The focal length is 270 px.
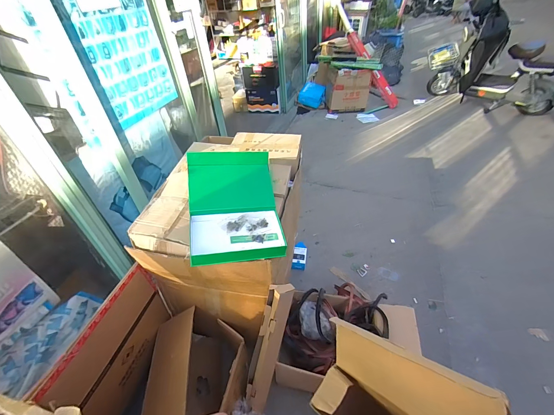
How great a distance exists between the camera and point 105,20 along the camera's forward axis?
44.46 inches

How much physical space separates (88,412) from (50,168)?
80.6 cm

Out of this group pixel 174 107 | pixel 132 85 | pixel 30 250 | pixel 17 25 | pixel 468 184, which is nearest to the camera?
pixel 17 25

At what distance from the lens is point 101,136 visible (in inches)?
45.00

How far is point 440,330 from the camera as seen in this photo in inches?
53.84

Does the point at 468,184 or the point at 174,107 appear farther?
the point at 468,184

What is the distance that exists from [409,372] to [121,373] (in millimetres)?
958

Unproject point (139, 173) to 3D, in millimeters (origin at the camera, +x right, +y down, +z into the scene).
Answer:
(-713, -179, 1405)

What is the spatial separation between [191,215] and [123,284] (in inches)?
13.63

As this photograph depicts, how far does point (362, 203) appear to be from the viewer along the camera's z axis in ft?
6.514

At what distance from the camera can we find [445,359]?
1303mm

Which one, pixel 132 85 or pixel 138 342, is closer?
pixel 138 342

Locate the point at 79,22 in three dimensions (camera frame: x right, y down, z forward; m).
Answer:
(-0.752, -0.703, 1.031)

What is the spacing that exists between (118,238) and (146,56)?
35.81 inches

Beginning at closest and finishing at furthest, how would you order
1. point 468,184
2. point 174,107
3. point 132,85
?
point 132,85 < point 174,107 < point 468,184

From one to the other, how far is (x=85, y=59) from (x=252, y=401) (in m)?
1.473

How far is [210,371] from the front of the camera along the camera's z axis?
1.205 m

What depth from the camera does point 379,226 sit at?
185.9 cm

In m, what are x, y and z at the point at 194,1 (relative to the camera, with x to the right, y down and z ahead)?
(-0.457, -1.138, 1.500)

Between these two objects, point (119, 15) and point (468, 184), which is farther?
point (468, 184)

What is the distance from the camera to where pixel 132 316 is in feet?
3.220

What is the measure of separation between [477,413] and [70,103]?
4.671 ft

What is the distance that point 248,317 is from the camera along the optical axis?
1.077 m
